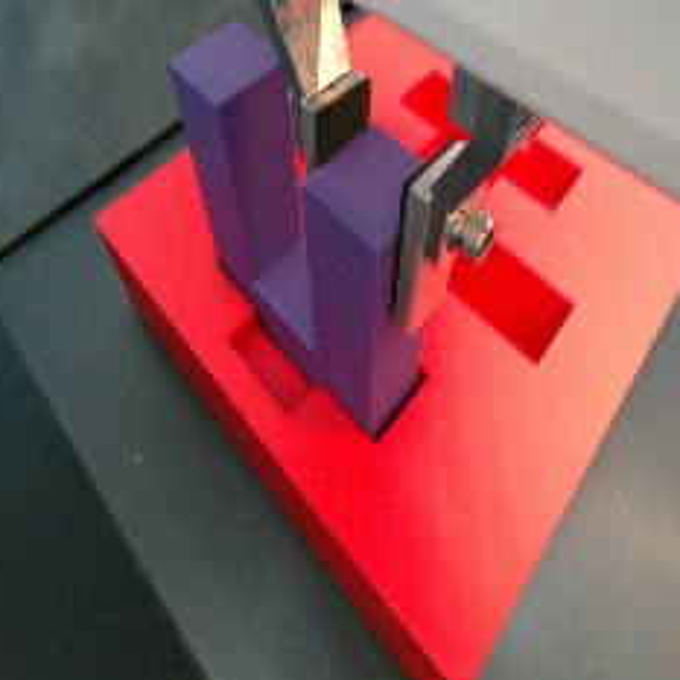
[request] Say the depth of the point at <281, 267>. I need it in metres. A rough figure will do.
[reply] 0.21 m
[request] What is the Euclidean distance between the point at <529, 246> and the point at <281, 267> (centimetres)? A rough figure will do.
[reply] 12 cm
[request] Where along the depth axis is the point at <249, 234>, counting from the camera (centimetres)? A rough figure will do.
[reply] 20 cm
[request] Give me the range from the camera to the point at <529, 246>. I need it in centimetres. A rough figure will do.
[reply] 22 cm
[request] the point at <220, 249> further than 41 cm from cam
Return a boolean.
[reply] false
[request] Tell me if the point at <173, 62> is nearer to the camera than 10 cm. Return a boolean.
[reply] false
